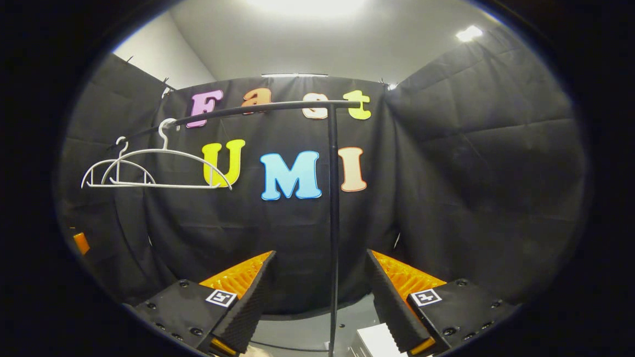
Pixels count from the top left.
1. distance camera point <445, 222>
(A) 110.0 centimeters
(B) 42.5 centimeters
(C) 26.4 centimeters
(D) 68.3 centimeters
D
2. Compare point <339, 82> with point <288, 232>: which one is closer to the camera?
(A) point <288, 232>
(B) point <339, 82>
A
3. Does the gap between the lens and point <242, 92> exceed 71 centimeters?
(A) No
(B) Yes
B
